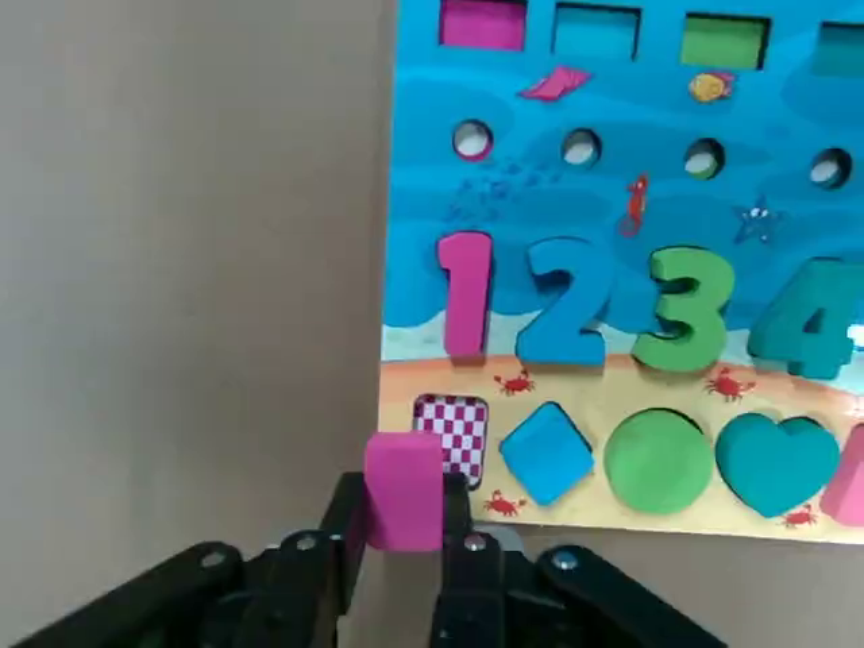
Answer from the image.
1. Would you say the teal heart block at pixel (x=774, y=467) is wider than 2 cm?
yes
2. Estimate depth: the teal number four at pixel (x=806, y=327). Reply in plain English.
The depth of the teal number four at pixel (x=806, y=327) is 16.0 cm.
